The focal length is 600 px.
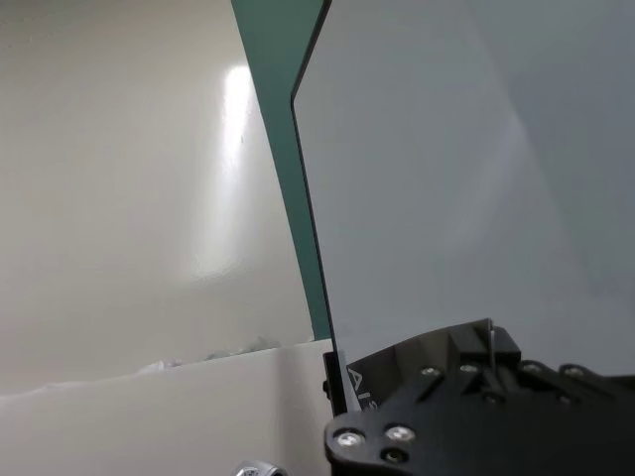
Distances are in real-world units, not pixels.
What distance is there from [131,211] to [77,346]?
311mm

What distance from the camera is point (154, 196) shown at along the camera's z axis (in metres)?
1.360

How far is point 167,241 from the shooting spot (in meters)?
1.327

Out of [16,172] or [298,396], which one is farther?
[16,172]

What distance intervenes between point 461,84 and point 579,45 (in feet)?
0.415

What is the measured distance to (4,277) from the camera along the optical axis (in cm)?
124.1

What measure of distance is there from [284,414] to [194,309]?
35.2cm

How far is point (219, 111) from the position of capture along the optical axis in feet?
4.822

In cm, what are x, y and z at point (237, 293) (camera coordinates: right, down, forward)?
(-19.4, 10.2, 131.1)

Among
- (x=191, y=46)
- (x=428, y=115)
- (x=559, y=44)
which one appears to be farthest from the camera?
(x=191, y=46)

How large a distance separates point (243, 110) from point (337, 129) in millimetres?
796

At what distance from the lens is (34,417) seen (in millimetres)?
965

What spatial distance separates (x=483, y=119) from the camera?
41.9 centimetres

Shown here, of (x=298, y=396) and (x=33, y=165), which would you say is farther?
(x=33, y=165)

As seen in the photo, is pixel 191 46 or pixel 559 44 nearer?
pixel 559 44

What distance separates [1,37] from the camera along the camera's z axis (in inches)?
56.59

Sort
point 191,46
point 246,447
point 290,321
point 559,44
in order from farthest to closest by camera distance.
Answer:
point 191,46 → point 290,321 → point 246,447 → point 559,44

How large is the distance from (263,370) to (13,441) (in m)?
0.405

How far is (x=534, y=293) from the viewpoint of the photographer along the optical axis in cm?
38.9

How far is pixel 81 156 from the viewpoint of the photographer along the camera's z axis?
4.478 ft

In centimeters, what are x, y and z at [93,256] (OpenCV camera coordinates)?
(-49.6, 2.2, 128.7)

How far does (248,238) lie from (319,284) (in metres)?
0.194

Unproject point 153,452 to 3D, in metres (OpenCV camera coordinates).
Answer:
(-0.281, 0.336, 0.984)
